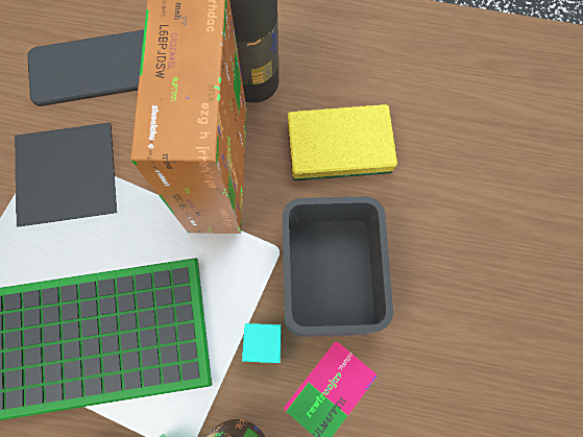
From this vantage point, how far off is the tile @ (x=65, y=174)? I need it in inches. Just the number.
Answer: 22
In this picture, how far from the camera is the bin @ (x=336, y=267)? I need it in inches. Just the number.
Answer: 21
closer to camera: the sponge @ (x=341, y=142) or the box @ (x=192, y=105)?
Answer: box
